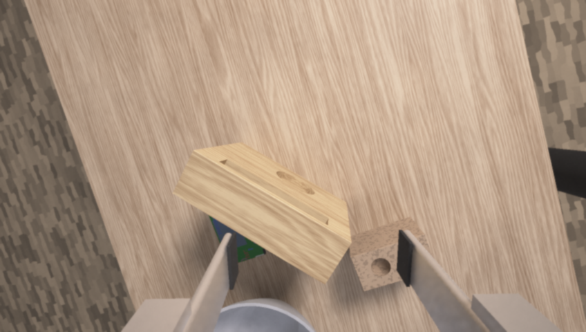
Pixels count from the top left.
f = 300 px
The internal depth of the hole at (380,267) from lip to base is 1.1 centimetres.
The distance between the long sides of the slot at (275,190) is 2.0 centimetres.
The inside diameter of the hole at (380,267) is 1.9 centimetres.
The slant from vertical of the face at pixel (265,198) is 89°.
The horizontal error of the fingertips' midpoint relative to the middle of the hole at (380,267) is 9.4 centimetres.
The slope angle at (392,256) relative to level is 0°.
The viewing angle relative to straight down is 11°.
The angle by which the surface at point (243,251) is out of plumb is 90°.
